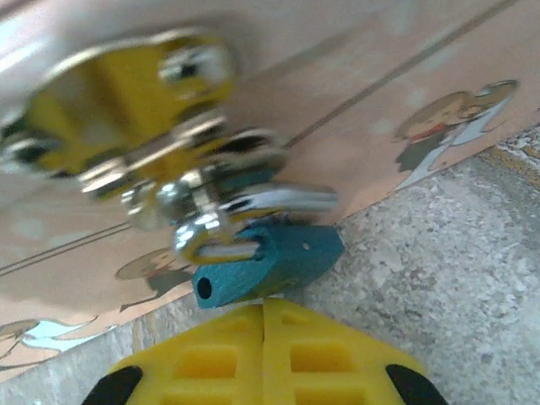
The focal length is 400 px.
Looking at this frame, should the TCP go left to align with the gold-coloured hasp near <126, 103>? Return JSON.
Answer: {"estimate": true}
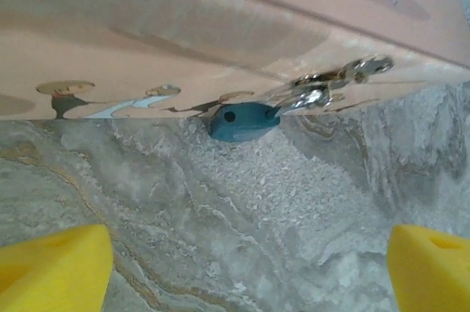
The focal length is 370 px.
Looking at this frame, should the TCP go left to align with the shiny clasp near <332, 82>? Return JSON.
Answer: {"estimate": false}
